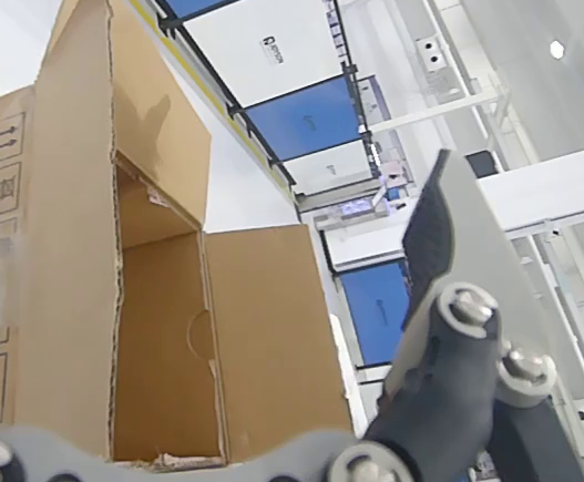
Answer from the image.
Judging by eye, the point at 529,95 is 6.76 metres from the camera.
A string stretched from the point at 140,258 to the point at 529,95 would measure 7.07 metres.
For the point at 238,92 versus the point at 569,120, the deeper object is the point at 569,120.
